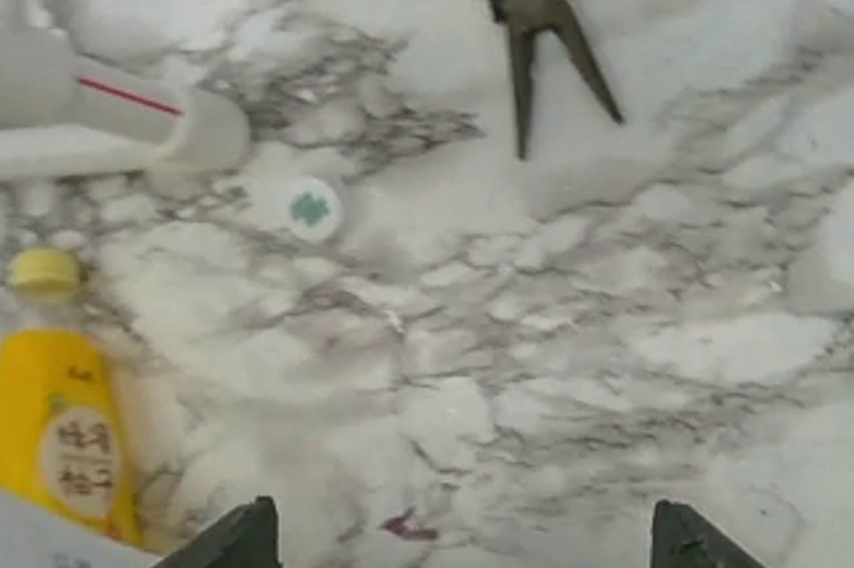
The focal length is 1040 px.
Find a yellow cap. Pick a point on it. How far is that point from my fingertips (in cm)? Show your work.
Where the fingertips would meet: pixel (460, 531), depth ≈ 14.9 cm
Yellow cap: pixel (43, 274), depth ≈ 49.9 cm
Ahead = object depth - fingertip depth = 49.9 - 14.9 = 35.0 cm
Right of the fingertips ≈ -21.5 cm
Down from the fingertips ≈ -7.7 cm
Distance = √(ahead² + right² + down²) = √(35.0² + (-21.5)² + (-7.7)²) = 41.8 cm
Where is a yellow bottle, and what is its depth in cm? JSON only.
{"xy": [54, 441], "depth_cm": 46.6}
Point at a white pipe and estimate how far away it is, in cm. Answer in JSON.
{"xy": [35, 149], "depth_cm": 50.6}
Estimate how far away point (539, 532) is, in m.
0.426
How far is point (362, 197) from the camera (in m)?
0.458
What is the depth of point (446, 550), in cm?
44.4
